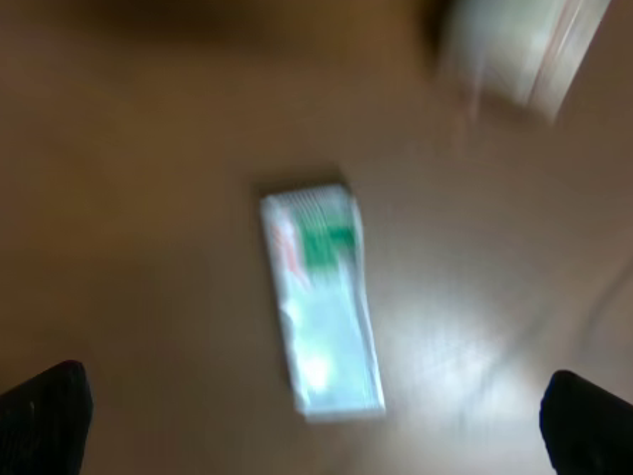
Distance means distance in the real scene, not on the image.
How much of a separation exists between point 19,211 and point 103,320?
8.2cm

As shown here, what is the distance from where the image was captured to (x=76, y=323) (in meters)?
0.287

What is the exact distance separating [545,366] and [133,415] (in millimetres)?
275

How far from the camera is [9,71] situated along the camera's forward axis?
0.258m

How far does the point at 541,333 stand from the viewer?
30.4 centimetres

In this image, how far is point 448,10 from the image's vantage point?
0.264m

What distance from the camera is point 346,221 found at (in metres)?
0.276

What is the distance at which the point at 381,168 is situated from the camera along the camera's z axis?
0.915 ft

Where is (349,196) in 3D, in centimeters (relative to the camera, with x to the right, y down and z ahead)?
(2.0, -2.5, 28.0)

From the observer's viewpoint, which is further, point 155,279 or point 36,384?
point 155,279

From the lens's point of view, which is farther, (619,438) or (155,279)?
(155,279)

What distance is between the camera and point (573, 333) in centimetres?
30.5

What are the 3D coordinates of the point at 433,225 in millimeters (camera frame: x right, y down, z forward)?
(72, -8, 287)

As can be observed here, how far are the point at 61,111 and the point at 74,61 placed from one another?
0.095ft

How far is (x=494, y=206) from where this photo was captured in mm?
287

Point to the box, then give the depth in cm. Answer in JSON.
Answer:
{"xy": [320, 302], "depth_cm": 28.1}

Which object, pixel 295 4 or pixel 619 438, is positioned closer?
pixel 619 438

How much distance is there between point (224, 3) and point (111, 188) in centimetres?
12.5
